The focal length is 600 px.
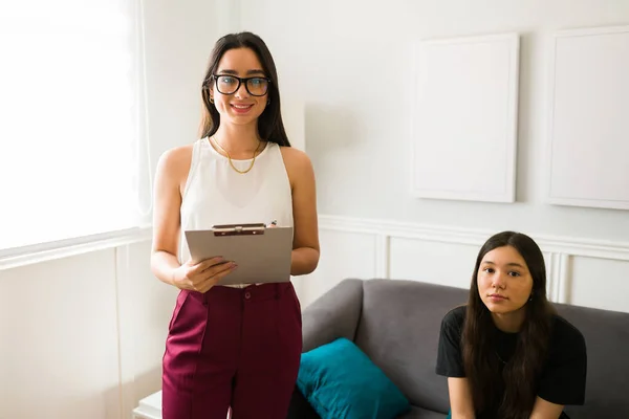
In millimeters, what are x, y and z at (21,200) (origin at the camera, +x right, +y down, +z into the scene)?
(-1050, -32, 2160)

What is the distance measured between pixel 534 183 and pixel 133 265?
1.76 metres

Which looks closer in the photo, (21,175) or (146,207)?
(21,175)

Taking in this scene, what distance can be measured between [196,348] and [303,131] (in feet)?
5.07

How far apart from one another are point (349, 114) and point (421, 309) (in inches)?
39.9

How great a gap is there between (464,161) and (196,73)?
1.38m

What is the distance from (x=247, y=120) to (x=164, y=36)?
57.1 inches

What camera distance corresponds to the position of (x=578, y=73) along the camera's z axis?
2.33 meters

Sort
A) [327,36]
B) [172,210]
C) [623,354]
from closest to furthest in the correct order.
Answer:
[172,210]
[623,354]
[327,36]

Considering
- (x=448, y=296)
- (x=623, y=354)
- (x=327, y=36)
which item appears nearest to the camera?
(x=623, y=354)

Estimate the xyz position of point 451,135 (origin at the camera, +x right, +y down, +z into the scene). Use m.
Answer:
(0.60, -0.32, 2.64)

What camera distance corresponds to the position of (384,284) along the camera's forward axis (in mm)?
2633

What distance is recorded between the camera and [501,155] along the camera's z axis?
252cm

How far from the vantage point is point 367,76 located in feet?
9.35

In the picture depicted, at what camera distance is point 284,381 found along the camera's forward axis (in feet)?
5.08

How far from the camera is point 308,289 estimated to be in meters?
3.15

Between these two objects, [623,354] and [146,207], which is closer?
[623,354]

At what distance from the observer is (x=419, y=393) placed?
237 centimetres

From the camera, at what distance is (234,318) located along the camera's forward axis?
1479 mm

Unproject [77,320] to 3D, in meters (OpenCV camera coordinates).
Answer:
(-0.96, 0.45, 2.43)

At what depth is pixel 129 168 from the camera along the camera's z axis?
2602 mm

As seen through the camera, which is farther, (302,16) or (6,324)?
(302,16)

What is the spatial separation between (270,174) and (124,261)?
1.31 metres
